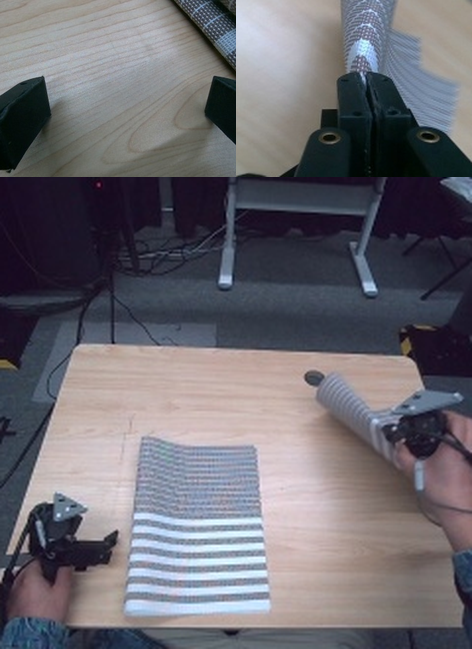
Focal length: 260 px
estimated depth of the striped woven placemat near (368, 15) (inches): 6.9
estimated depth of pixel (395, 155) (inches): 3.2
estimated depth of pixel (401, 46) (inches): 13.8
estimated depth of pixel (421, 92) (inches): 13.3
estimated depth of pixel (410, 126) (inches): 3.2
estimated depth of pixel (252, 126) (inches): 9.8
